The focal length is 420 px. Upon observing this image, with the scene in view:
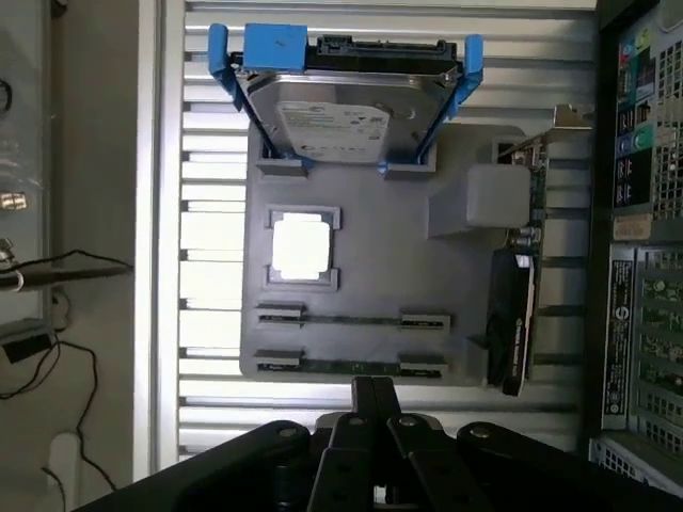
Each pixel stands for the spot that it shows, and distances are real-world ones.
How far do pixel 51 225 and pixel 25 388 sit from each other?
518mm

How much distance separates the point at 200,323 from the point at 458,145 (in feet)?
0.818

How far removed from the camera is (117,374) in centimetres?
123.0

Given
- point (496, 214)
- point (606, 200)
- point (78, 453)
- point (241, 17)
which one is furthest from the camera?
point (78, 453)

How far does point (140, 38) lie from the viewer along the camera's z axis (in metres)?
0.334

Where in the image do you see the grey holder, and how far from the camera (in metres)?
[374,235], 0.327 metres

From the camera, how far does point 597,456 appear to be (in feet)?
1.063

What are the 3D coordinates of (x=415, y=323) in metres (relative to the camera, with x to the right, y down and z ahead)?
(0.055, 0.046, 0.310)

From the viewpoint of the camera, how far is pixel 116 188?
1.185 metres

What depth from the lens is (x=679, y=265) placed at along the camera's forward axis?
0.914 feet

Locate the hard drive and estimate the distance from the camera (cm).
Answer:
(348, 116), 22.2 cm

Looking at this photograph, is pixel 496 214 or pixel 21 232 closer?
pixel 496 214

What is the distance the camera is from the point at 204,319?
339mm

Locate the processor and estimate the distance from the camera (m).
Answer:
(302,245), 0.315 m

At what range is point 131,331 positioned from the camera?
1227mm

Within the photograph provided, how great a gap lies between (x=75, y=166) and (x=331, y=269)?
1181 mm

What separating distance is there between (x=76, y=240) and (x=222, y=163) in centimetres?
108.4

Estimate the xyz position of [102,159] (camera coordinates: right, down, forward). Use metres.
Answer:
(-0.676, -0.289, 1.185)

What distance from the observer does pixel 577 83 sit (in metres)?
0.334

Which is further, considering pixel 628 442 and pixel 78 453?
pixel 78 453
